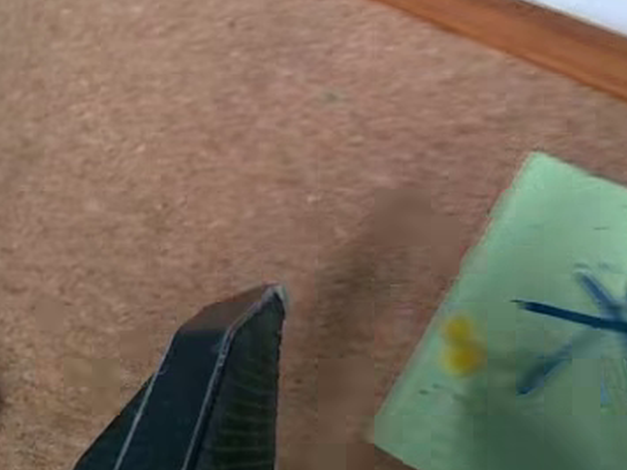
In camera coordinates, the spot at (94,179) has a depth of 17.0 centimetres.
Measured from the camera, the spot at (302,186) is 15.7 centimetres away.
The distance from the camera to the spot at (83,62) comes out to 19.8 centimetres.
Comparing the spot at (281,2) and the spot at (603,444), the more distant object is the spot at (281,2).
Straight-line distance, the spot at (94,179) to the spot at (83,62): 4.6 centimetres.
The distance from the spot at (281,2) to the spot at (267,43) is 1.7 centimetres.
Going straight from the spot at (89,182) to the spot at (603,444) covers 12.6 centimetres.
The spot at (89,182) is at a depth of 17.0 centimetres.
